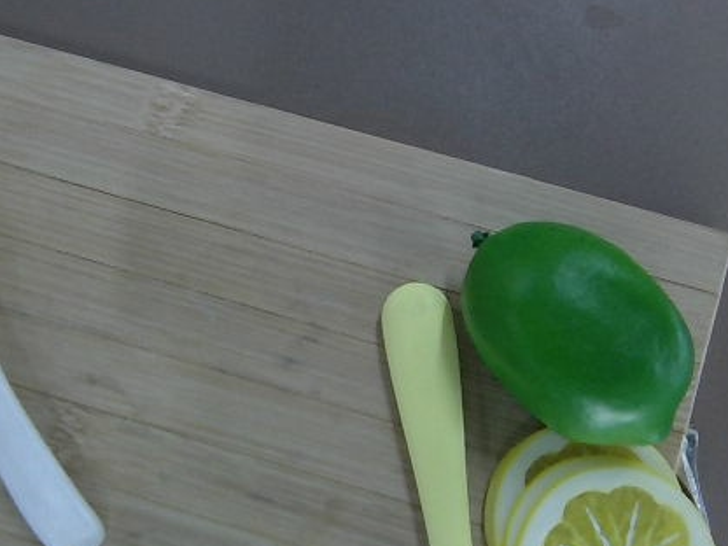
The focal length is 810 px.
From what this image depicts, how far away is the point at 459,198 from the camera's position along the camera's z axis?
261mm

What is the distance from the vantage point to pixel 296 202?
0.26 meters

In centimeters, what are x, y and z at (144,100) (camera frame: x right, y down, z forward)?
(-7.3, -5.7, 26.4)

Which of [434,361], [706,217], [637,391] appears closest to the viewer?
[637,391]

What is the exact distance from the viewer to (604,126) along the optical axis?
0.910ft

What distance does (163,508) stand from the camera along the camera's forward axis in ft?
0.84

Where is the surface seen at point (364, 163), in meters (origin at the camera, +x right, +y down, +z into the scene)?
(0.000, -0.036, 0.263)

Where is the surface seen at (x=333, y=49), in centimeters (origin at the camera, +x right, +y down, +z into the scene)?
(-1.1, -7.7, 27.9)

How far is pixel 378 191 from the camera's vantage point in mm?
262

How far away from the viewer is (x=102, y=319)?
259 millimetres

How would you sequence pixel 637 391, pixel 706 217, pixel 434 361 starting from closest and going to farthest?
pixel 637 391 → pixel 434 361 → pixel 706 217

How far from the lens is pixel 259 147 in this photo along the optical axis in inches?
10.36

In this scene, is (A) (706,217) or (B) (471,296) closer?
(B) (471,296)

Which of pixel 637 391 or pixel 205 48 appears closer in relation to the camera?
pixel 637 391

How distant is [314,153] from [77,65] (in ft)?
0.28

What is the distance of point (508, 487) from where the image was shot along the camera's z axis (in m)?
0.24

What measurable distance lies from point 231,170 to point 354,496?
0.11 metres

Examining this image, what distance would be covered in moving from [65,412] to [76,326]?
2.8 cm

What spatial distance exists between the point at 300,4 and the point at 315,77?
0.088ft

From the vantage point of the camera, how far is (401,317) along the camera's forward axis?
9.89 inches

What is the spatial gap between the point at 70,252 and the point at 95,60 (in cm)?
7.0

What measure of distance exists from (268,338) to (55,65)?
116 mm

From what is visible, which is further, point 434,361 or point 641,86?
point 641,86
